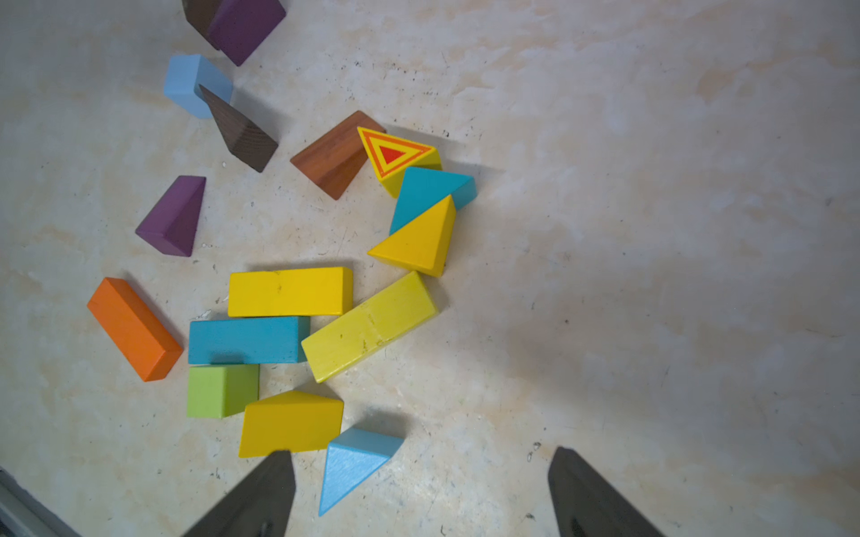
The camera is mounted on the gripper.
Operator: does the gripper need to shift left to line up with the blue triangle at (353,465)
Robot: Yep.
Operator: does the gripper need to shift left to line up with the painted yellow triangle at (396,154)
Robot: Yep.
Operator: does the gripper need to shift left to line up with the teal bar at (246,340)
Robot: Yep.
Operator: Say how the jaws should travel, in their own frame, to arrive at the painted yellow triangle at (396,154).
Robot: 0.7 inches left, 2.9 inches up and 5.2 inches forward.
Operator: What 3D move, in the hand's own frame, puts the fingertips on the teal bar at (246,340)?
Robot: 4.9 inches left, 1.4 inches down and 4.2 inches forward.
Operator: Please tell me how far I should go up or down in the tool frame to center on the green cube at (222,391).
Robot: 2.0 inches down.
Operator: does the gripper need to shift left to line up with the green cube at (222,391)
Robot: Yep.
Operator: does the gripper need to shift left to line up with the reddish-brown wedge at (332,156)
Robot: Yep.
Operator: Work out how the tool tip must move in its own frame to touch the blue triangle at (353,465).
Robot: 1.6 inches left, 2.7 inches down and 1.7 inches forward.
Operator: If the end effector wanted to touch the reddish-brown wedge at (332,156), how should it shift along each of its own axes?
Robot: 2.5 inches left, 2.8 inches up and 6.1 inches forward.
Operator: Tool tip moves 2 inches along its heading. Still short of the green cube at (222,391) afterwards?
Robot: Yep.
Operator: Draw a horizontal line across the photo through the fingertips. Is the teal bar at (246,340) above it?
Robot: Yep.
